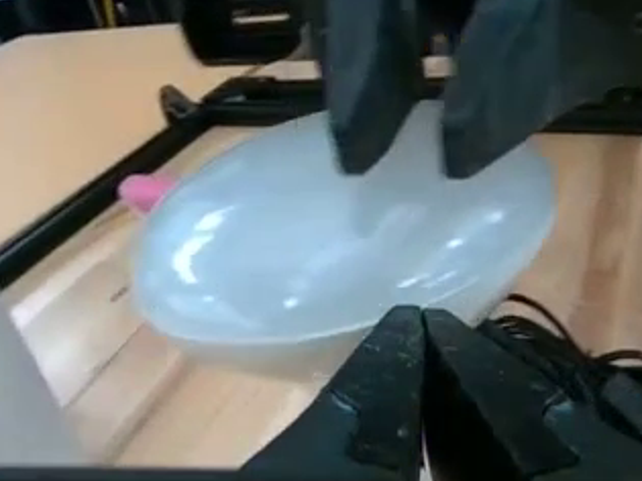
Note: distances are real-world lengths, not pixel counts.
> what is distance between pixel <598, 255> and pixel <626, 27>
Around 26.4 centimetres.
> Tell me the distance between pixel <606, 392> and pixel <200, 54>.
Around 19.9 centimetres.
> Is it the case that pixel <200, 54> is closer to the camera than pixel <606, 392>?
Yes.
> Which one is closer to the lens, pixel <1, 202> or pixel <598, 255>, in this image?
Pixel <598, 255>.
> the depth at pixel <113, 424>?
Around 34.4 centimetres.
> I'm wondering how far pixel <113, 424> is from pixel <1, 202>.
Around 37.1 centimetres.
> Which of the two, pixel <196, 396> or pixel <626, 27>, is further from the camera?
Pixel <196, 396>.
